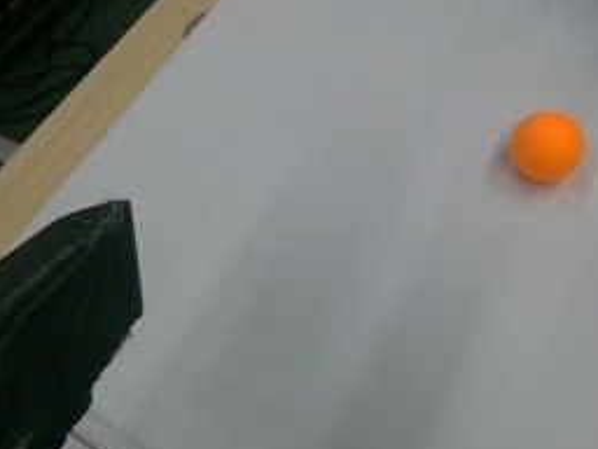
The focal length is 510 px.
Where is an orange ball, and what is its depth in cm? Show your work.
Position in the image: (545, 141)
Edges: (510, 146), (582, 146)
Apparent span = 582 - 510 = 72 px
Actual span ~ 3.8 cm
Distance = focal length * actual span / apparent span = 510 * 3.8 / 72 = 26.9 cm
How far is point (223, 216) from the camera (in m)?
0.337
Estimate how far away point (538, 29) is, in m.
0.372
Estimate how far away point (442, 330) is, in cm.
26.9
